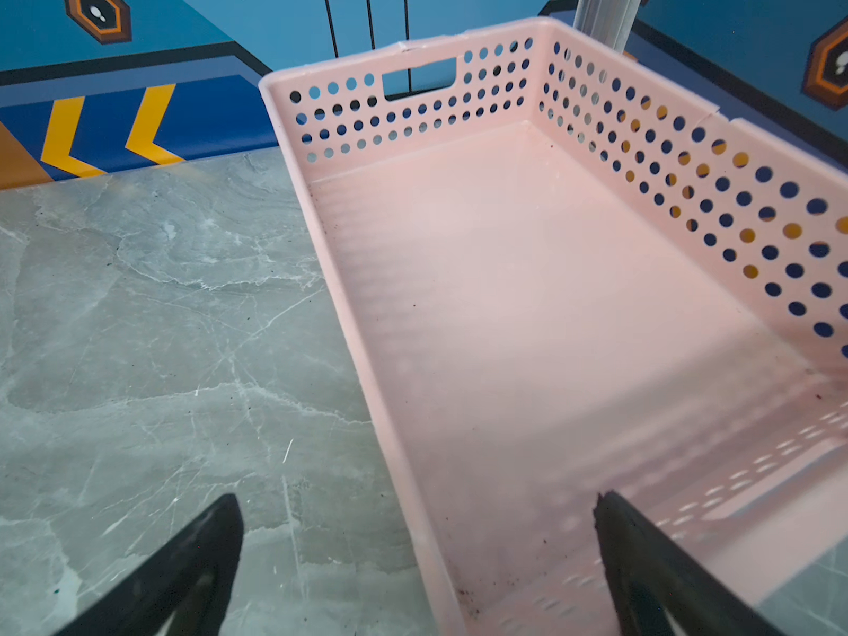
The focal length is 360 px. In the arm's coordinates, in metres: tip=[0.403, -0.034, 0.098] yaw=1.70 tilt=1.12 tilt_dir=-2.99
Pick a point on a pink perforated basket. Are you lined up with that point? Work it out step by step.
Pink perforated basket: at (348, 309)
Where the gripper would land if lowered straight down: (421, 516)
Offset right in the picture ≈ -0.030 m
Offset up in the picture ≈ 0.069 m
Picture right, in the arm's axes = (cos(yaw), sin(yaw)) = (cos(1.70), sin(1.70)) = (-0.129, 0.992)
Picture up, in the arm's axes = (-sin(yaw), cos(yaw)) = (-0.992, -0.129)
Move = offset right * picture right + offset up * picture up = -0.030 * (-0.129, 0.992) + 0.069 * (-0.992, -0.129) = (-0.065, -0.039) m
New position = tip + move = (0.403, -0.034) + (-0.065, -0.039) = (0.338, -0.073) m
Distance to move = sqrt((-0.065)^2 + (-0.039)^2) = 0.076 m
Lined up (within 0.02 m)? 0.076 >= 0.02, so no
